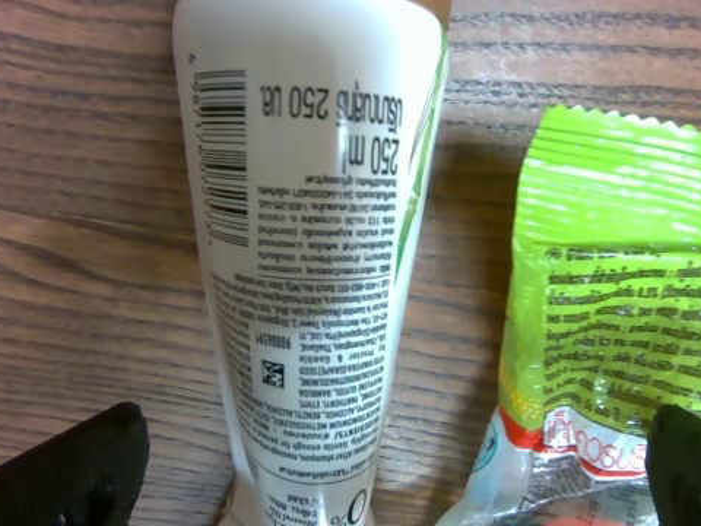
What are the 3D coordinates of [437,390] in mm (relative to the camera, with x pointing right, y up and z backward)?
(25, -37, -136)

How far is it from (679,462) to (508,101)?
3.36 inches

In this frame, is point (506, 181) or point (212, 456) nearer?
point (506, 181)

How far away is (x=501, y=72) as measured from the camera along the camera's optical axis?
113 mm

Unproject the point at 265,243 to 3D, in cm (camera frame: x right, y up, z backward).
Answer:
(-1.4, 0.3, -8.2)

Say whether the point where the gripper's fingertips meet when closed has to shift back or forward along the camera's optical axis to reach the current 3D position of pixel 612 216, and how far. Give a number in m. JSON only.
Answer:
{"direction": "back", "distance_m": 0.022}

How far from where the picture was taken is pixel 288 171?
7.7cm

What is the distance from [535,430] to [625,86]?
0.088 meters

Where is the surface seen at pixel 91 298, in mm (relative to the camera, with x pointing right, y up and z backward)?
(-66, -9, -127)

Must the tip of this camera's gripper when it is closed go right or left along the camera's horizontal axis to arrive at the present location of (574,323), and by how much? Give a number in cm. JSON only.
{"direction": "right", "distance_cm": 3.4}

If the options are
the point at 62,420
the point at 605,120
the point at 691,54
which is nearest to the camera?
the point at 605,120

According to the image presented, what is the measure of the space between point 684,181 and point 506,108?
0.176 ft

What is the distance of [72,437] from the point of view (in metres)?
0.081

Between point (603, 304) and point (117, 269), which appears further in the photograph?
point (117, 269)

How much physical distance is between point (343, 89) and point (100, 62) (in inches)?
2.75

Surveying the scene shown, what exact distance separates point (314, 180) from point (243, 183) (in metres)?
0.012

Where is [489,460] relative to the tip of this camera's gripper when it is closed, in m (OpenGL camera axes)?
(0.030, -0.019, -0.028)

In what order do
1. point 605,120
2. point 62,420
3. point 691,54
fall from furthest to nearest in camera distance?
1. point 62,420
2. point 691,54
3. point 605,120

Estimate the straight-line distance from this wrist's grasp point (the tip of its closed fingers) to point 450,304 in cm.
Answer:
4.5

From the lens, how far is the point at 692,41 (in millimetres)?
111

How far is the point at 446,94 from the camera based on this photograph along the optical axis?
114 millimetres

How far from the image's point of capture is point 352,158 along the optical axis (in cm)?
7.7

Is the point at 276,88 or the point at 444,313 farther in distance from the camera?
the point at 444,313

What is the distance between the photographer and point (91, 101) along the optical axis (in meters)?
0.114

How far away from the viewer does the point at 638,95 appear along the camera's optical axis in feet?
0.375

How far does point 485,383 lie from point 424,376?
1.8cm

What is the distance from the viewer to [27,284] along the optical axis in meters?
0.125
